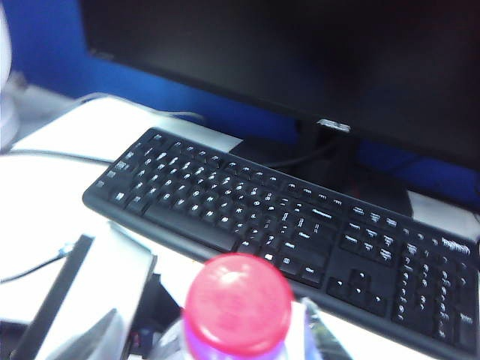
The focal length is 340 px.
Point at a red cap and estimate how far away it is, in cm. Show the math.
Pixel: (238, 303)
Opposite edges: (184, 305), (292, 306)
Apparent size = √((292 − 184)² + (306 − 305)²) = 108 px
Physical size ≈ 2.8 cm
Distance from the camera = focal length × physical size ÷ apparent size = 340 × 2.8 ÷ 108 = 8.8 cm
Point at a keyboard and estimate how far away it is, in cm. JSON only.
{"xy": [300, 225], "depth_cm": 39.2}
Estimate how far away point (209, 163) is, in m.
0.450
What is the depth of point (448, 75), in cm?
28.7
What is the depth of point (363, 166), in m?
0.520
